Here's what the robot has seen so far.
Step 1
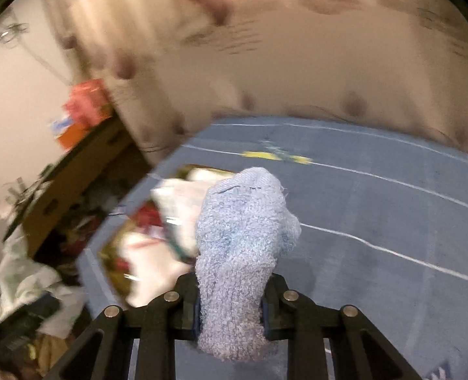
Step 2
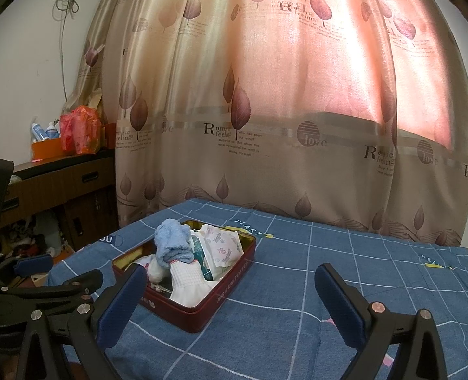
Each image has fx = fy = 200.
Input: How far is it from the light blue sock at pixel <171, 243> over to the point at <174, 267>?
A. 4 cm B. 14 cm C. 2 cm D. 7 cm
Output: A
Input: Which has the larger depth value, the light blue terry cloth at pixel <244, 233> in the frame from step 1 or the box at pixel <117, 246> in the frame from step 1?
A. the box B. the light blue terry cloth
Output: A
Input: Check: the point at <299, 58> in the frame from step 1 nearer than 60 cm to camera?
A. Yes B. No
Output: A
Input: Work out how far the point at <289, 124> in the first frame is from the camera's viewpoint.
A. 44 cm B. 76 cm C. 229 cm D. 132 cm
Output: A
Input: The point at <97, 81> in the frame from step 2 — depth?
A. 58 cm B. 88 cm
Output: B
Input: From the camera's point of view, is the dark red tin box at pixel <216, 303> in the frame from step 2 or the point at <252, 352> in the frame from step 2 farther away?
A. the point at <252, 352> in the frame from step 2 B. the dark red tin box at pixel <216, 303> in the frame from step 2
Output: B
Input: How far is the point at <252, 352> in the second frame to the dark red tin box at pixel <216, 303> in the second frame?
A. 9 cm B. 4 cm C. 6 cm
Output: A
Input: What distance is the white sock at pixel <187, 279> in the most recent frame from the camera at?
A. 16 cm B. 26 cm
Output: B
